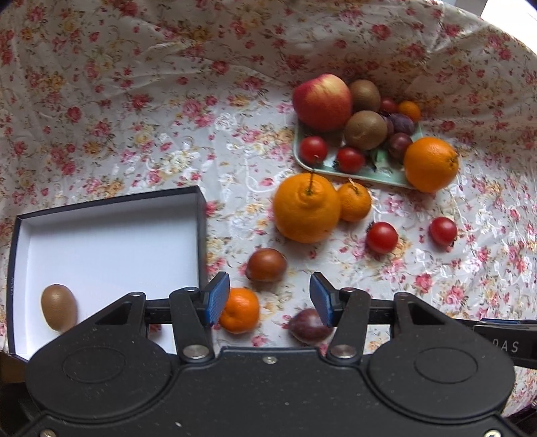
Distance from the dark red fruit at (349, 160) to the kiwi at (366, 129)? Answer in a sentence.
Between the kiwi at (366, 129) and the dark red fruit at (349, 160), the distance is 41 mm.
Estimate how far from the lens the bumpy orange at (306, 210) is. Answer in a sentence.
From where the picture was taken, the bumpy orange at (306, 210) is about 214 mm away.
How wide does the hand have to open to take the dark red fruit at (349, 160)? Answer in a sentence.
The dark red fruit at (349, 160) measures 32 mm across.
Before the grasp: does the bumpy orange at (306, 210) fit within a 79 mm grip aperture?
Yes
